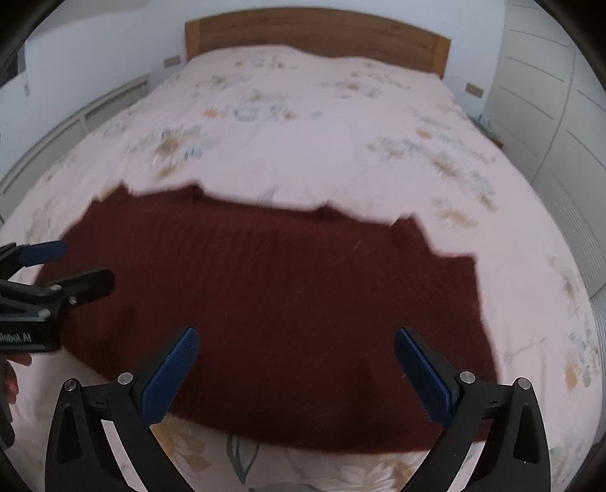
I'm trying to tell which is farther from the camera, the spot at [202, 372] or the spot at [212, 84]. the spot at [212, 84]
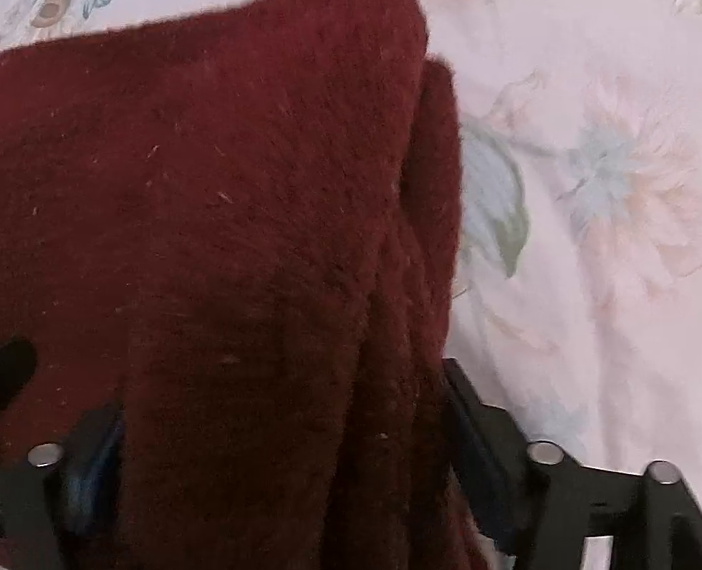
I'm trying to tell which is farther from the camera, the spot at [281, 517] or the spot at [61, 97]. the spot at [61, 97]
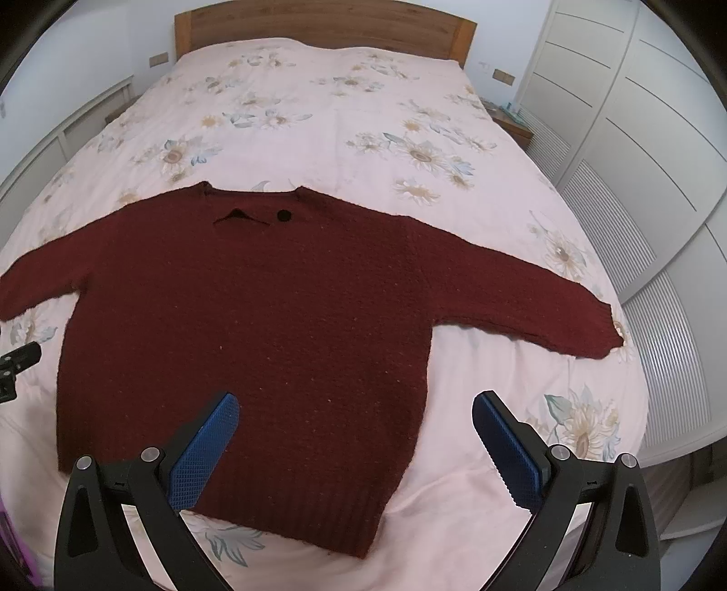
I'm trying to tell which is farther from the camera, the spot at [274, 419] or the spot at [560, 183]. the spot at [560, 183]
